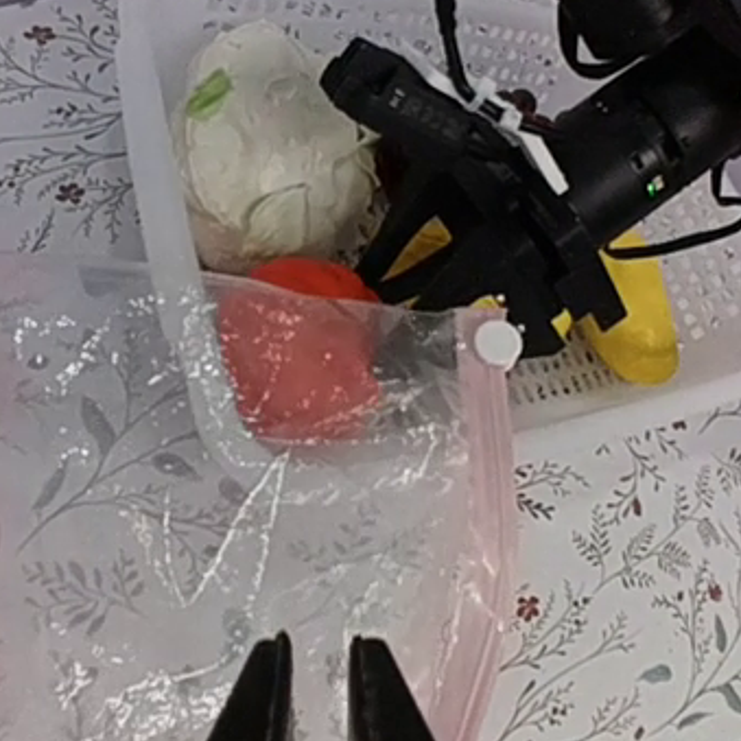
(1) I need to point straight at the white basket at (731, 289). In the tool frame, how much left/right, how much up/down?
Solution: Move 9.5 inches to the right and 3.2 inches down.
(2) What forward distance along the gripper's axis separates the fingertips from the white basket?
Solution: That'd be 11.6 inches.
